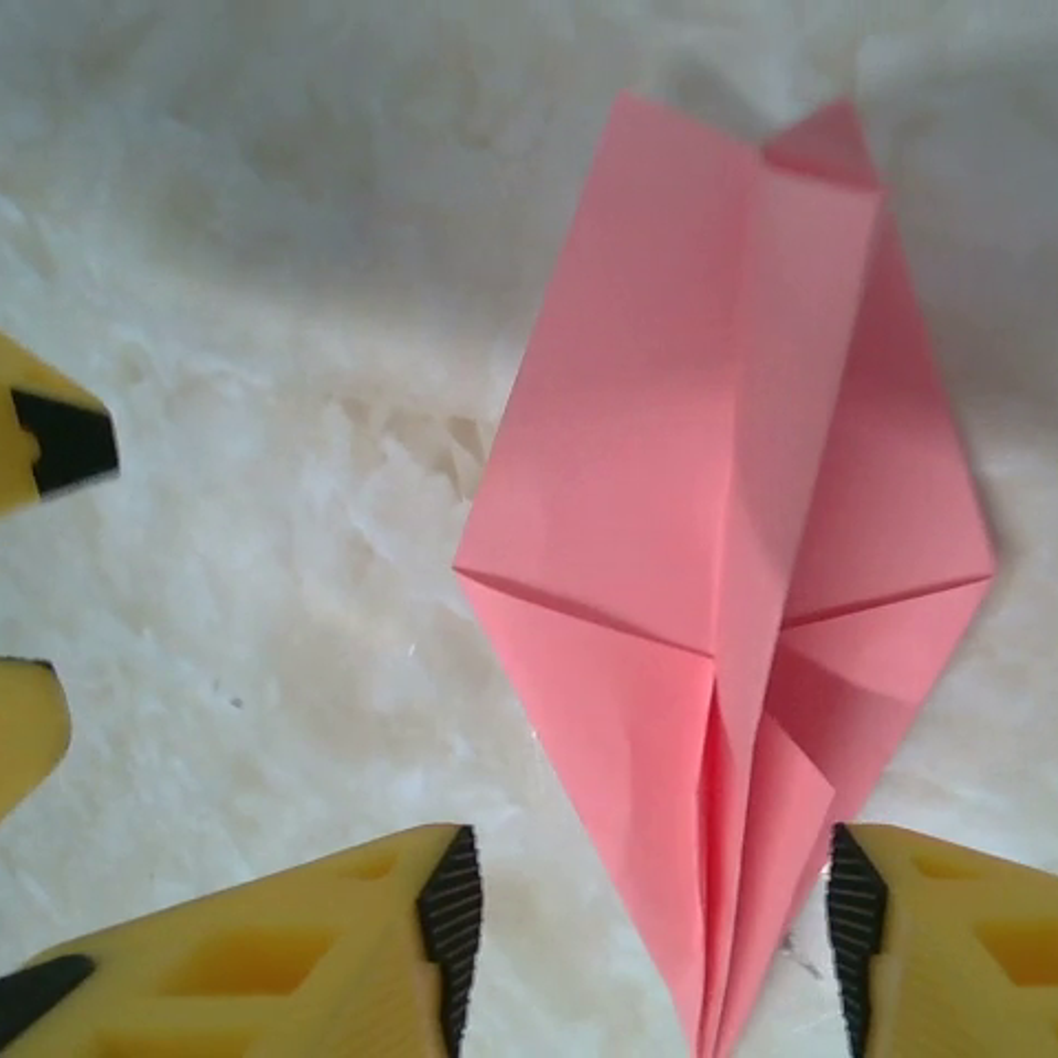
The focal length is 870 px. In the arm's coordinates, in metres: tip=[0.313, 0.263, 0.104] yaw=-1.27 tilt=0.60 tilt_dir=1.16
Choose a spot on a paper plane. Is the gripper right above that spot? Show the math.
Paper plane: pixel (728, 554)
Spot straight below the gripper: (863, 682)
Offset right in the image ≈ -0.027 m
Offset up in the image ≈ 0.025 m
Image right, in the arm's axes = (cos(yaw), sin(yaw)) = (cos(-1.27), sin(-1.27)) = (0.296, -0.955)
Image up, in the arm's axes = (-sin(yaw), cos(yaw)) = (0.955, 0.296)
Move = offset right × image right + offset up × image up = -0.027 × (0.296, -0.955) + 0.025 × (0.955, 0.296) = (0.016, 0.033) m
Goal = tip + move = (0.313, 0.263) + (0.016, 0.033) = (0.329, 0.296) m
Length of the move = √(0.016² + 0.033²) = 0.037 m
Lined up (within 0.02 m)? 0.037 ≥ 0.02, so no
